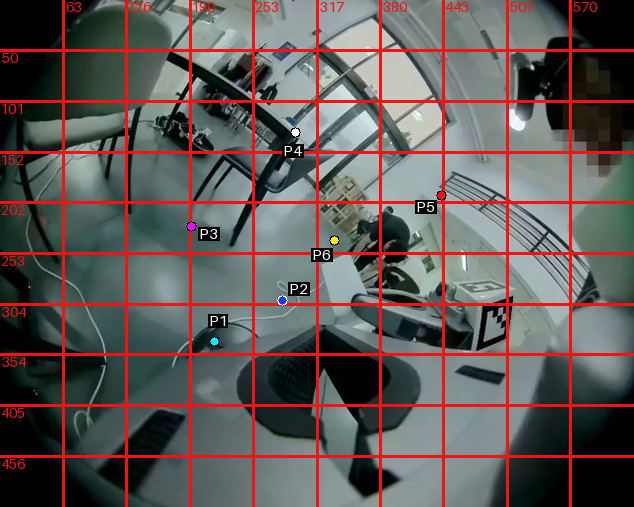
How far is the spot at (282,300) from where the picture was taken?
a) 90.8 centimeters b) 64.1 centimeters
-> a
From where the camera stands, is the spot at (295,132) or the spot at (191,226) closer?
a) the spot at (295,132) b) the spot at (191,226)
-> a
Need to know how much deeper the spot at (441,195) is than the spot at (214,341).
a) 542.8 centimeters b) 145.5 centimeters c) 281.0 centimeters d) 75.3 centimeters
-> c
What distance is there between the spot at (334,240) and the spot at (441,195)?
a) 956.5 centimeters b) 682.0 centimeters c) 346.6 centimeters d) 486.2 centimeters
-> c
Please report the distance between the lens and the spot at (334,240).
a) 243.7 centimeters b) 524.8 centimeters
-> a
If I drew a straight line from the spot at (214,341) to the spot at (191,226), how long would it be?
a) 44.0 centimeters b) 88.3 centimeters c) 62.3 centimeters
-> c
